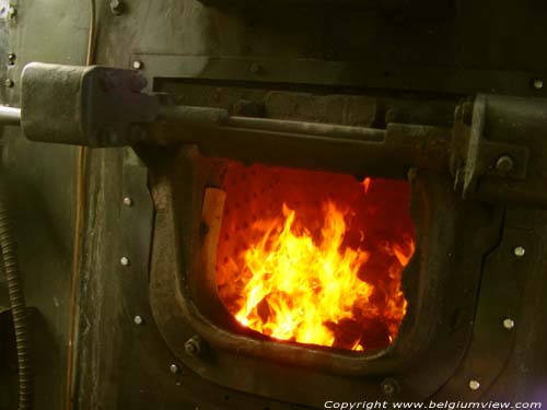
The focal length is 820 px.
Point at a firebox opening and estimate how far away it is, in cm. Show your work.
Location: (314, 256)
Endpoints: (222, 212), (406, 302)
Apparent span = √((406 − 222)² + (302 − 212)²) = 205 px
Actual span ≈ 43.4 cm
Distance = focal length × actual span / apparent span = 820 × 43.4 / 205 = 173.6 cm
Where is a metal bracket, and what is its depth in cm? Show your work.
Location: (84, 105)
Endpoints: (21, 100), (158, 112)
Apparent span = √((158 − 21)² + (112 − 100)²) = 138 px
Actual span ≈ 21.9 cm
Distance = focal length × actual span / apparent span = 820 × 21.9 / 138 = 130.1 cm
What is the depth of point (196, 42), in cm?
147.7
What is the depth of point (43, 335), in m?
1.68
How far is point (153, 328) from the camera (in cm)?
155.9
